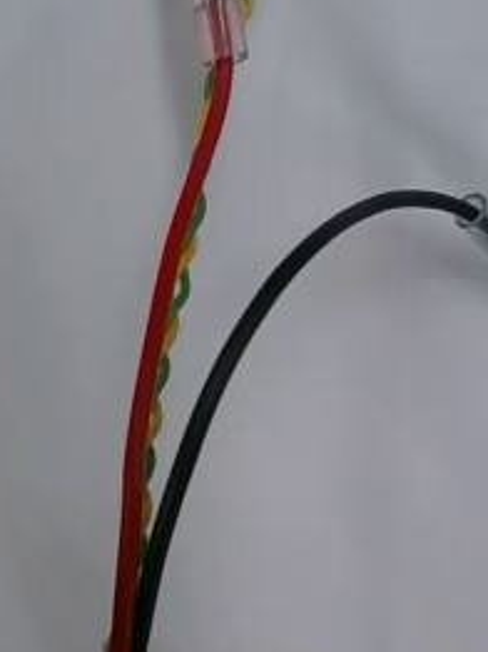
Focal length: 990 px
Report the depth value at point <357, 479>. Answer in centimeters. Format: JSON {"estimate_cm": 14.8}
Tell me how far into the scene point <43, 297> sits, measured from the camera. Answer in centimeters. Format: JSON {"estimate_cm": 14.0}
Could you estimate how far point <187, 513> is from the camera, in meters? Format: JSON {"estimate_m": 0.150}
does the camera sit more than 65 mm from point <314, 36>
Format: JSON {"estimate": true}
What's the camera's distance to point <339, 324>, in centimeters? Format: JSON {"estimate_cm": 14.1}
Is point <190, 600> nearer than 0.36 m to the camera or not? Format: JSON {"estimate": true}
